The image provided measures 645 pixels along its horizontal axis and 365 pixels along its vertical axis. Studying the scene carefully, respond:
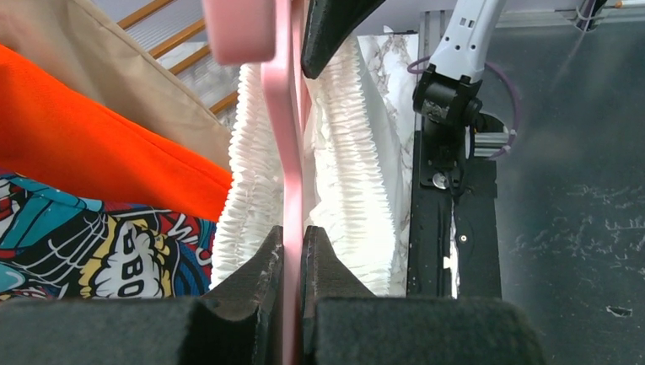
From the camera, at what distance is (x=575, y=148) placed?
56.7cm

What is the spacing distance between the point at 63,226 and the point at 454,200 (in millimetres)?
487

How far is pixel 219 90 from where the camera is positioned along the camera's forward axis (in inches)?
29.84

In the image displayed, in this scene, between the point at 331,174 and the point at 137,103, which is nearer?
the point at 331,174

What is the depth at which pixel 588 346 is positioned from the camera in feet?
1.44

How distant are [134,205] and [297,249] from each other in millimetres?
288

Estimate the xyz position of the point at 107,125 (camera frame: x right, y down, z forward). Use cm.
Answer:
(-20.8, -5.5, 34.8)

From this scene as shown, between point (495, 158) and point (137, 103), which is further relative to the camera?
point (495, 158)

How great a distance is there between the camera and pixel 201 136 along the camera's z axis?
1.581ft

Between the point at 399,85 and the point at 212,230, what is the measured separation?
1.442 ft

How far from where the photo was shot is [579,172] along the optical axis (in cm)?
54.8

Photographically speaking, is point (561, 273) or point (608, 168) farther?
point (608, 168)

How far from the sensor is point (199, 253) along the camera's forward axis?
42.8 cm

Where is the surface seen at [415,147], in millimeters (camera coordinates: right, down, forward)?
(155, -59, 615)

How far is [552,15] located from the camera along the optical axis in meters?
0.71

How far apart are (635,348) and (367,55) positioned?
2.027 feet

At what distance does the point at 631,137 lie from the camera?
56.1 centimetres

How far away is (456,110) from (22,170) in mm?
493

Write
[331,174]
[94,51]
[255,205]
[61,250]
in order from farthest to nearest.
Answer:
[94,51] → [61,250] → [331,174] → [255,205]

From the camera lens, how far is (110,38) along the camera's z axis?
0.36 meters

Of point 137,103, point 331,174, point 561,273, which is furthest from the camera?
point 561,273

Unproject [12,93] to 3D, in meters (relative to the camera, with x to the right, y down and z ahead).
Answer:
(-0.246, -0.071, 0.283)

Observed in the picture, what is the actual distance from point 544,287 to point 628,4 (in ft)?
1.90
